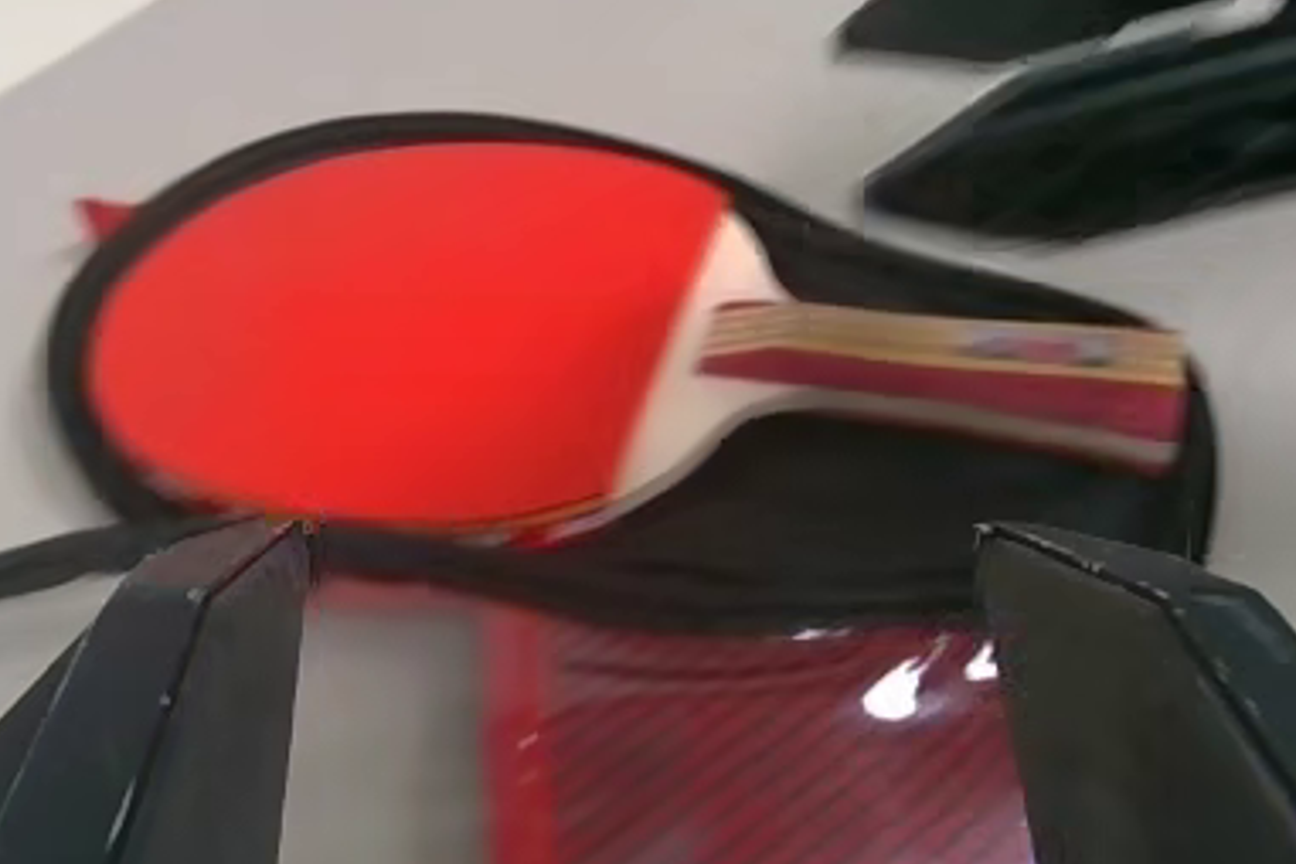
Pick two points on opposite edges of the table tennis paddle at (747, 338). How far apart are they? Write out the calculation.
Actual span ≈ 25.0 cm
Edge pixels: (86, 338), (1175, 338)
Apparent span = 1175 - 86 = 1089 px
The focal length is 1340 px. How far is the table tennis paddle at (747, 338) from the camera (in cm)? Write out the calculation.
Depth = focal length × actual span / apparent span = 1340 × 25.0 / 1089 = 30.8 cm
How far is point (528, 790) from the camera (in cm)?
22.4
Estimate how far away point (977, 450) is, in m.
0.277
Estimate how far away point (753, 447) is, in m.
0.284
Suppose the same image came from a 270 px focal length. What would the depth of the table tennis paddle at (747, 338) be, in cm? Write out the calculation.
Depth = focal length × actual span / apparent span = 270 × 25.0 / 1089 = 6.2 cm
